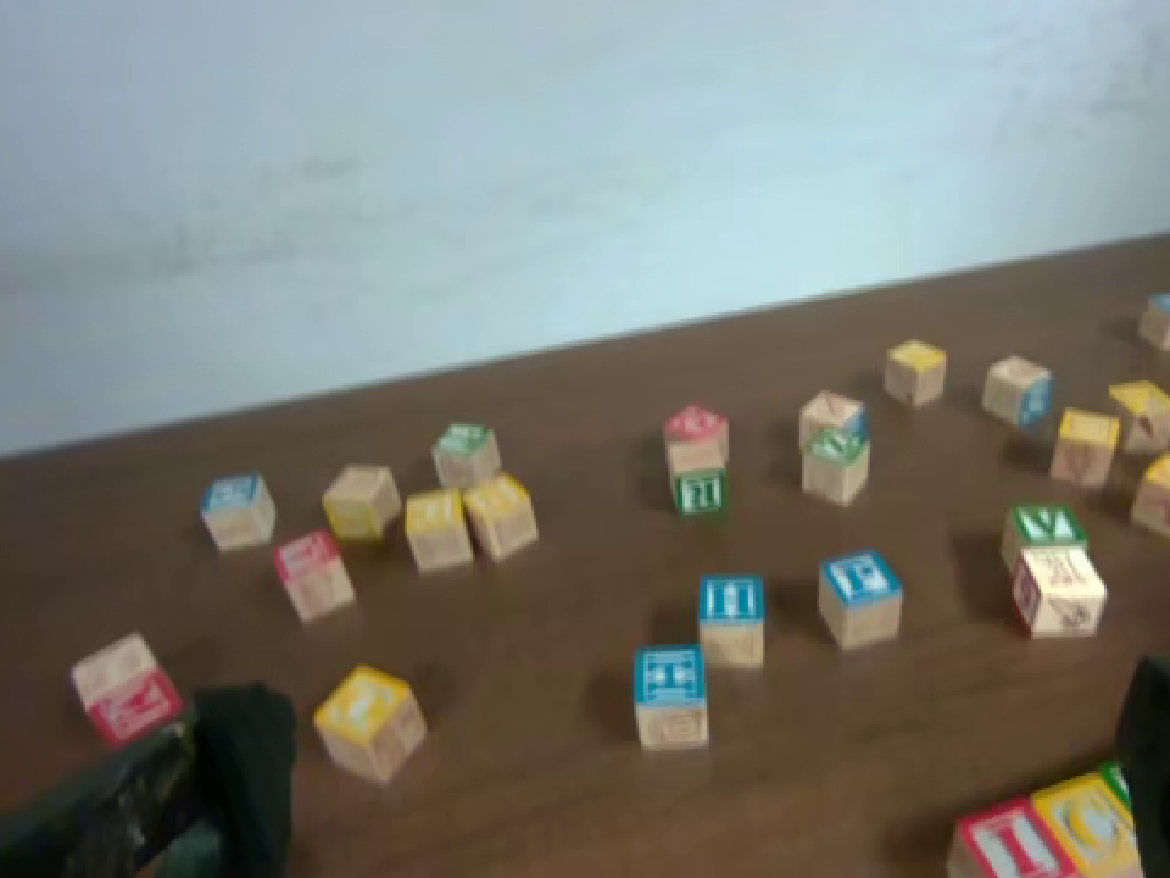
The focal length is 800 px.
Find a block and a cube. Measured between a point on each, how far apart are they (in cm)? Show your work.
Block: at (369, 720), depth ≈ 33.4 cm
Cube: at (130, 698), depth ≈ 36.3 cm
Gap in the image plane ≈ 12.3 cm
Depth gap = 36.3 − 33.4 = 2.9 cm
Distance = √(gap in the image plane² + depth gap²) = √(12.3² + 2.9²) = 12.6 cm
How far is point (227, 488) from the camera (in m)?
0.479
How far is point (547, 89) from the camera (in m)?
0.559
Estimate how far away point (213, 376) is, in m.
0.599
